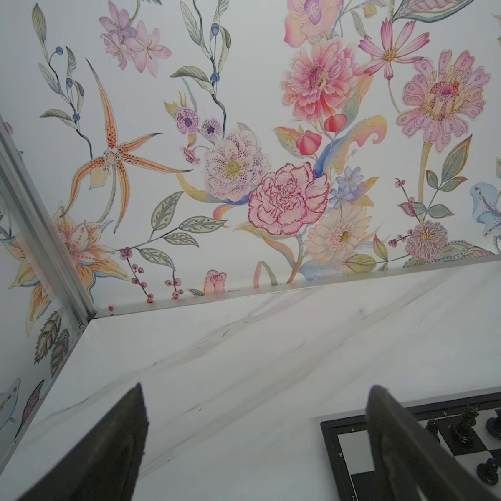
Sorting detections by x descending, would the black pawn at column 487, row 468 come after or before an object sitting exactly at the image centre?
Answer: before
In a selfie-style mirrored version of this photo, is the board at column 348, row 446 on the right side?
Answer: no
